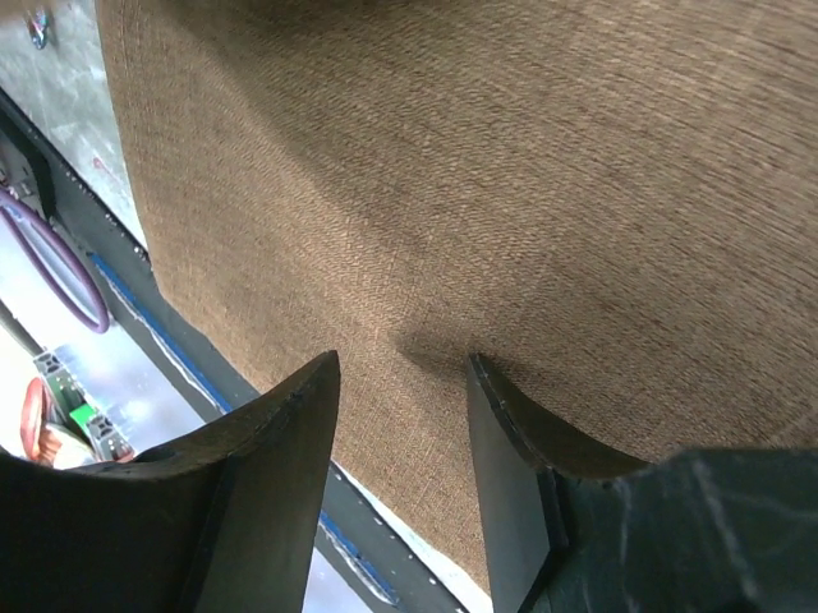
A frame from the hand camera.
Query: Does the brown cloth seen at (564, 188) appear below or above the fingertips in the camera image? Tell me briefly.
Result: The brown cloth seen at (564, 188) appears above the fingertips in the camera image.
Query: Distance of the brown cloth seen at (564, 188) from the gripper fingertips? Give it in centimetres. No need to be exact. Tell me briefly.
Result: From the end effector fingertips to the brown cloth seen at (564, 188) it is 7 cm.
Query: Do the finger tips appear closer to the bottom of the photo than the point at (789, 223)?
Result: Yes.
